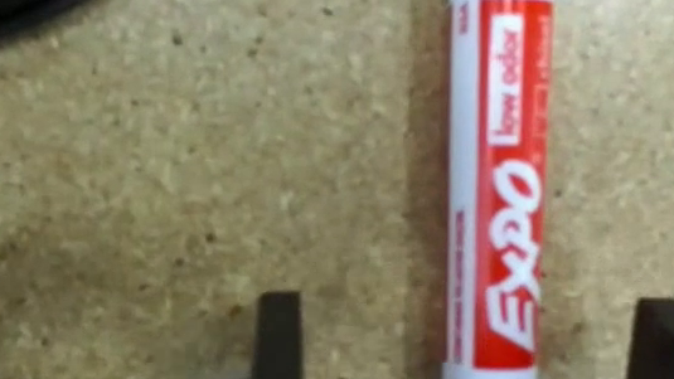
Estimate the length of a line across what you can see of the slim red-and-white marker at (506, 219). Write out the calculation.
Actual span ≈ 1.7 cm
Edges: (449, 217), (542, 221)
Apparent span = √((542 − 449)² + (221 − 217)²) = 93 px
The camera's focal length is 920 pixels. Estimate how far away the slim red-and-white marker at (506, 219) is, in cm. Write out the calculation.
Distance from the camera = focal length × actual span / apparent span = 920 × 1.7 / 93 = 16.8 cm
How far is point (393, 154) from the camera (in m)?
0.176
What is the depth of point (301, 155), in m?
0.174
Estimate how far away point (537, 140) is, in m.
0.164
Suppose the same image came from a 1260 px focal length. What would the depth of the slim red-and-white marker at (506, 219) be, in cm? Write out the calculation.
Distance from the camera = focal length × actual span / apparent span = 1260 × 1.7 / 93 = 23.0 cm
